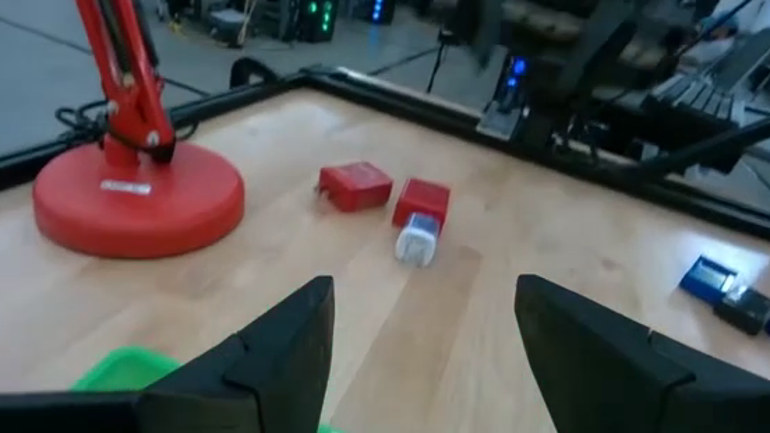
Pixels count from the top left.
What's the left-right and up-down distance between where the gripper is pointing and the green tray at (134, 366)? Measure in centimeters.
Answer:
Left: 10.6 cm, down: 6.0 cm
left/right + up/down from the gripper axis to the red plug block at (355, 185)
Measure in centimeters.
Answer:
Left: 3.5 cm, down: 6.1 cm
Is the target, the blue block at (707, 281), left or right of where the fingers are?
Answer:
Right
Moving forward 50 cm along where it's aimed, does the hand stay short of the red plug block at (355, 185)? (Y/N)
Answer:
N
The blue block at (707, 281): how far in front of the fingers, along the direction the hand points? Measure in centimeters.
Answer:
26.9 cm
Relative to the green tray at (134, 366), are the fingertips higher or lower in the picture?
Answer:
Higher
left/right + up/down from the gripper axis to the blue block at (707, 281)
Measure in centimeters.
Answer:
Right: 28.9 cm, down: 14.5 cm
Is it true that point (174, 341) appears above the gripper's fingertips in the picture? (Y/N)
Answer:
N
